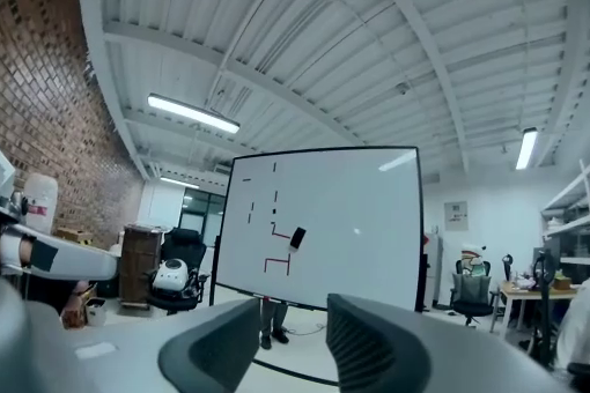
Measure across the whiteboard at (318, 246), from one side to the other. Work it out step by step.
Actual size ≈ 89.7 cm
Edge pixels: (318, 149), (318, 309)
Size in pixels = 309 - 149 = 160 px
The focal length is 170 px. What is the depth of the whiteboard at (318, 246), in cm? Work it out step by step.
Depth = focal length * actual size / size in pixels = 170 * 89.7 / 160 = 95.3 cm
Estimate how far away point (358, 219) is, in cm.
85.9
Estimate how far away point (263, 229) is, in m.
1.028
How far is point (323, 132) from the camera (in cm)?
273.0
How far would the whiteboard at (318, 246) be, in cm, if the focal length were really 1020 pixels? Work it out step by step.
Depth = focal length * actual size / size in pixels = 1020 * 89.7 / 160 = 571.8 cm
